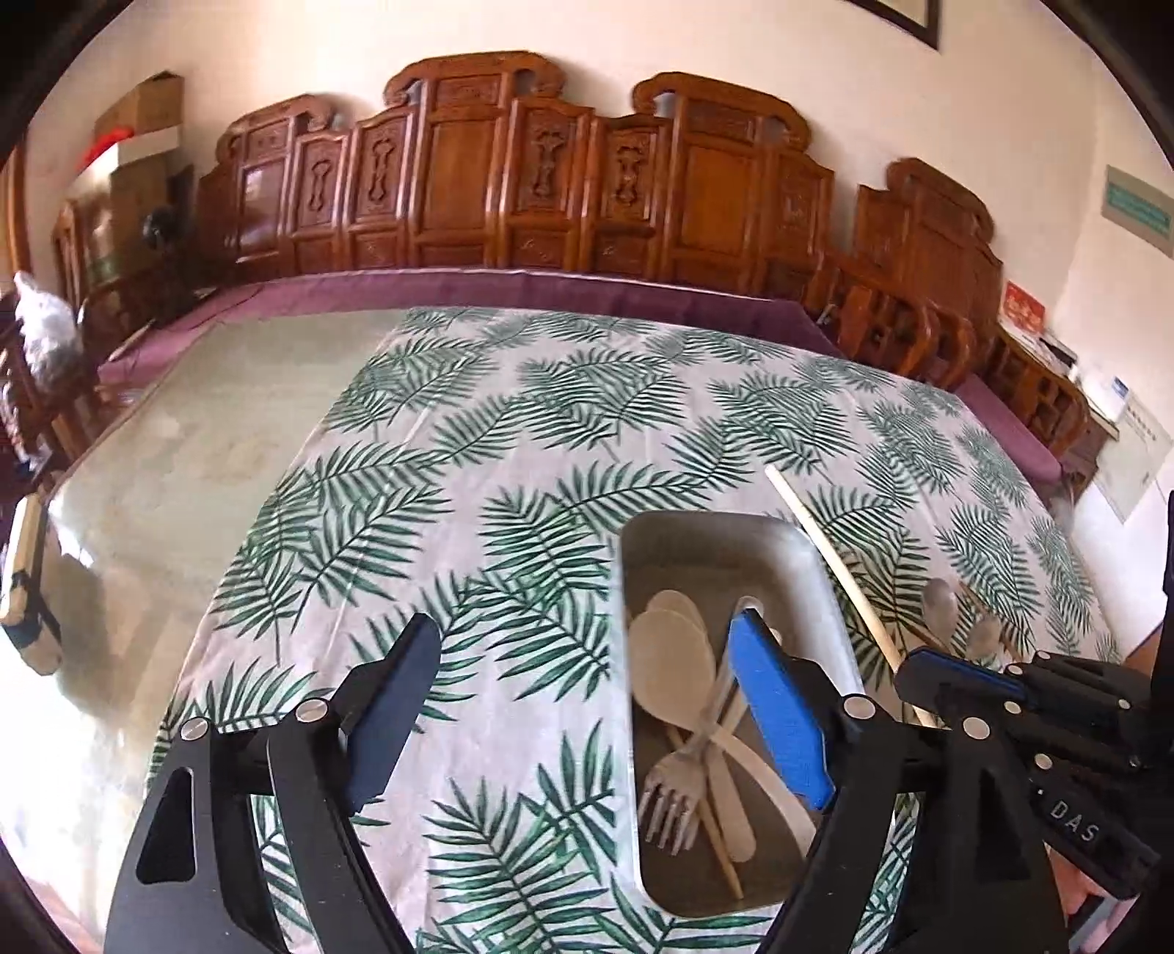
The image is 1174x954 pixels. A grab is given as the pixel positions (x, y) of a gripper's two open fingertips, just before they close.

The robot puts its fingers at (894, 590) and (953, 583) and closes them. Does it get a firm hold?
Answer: No

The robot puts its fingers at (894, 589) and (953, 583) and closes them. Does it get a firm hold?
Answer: No

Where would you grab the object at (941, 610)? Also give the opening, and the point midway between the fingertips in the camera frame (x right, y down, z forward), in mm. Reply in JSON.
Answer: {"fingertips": [[908, 606], [960, 605]], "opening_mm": 71, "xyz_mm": [283, 86, 276]}

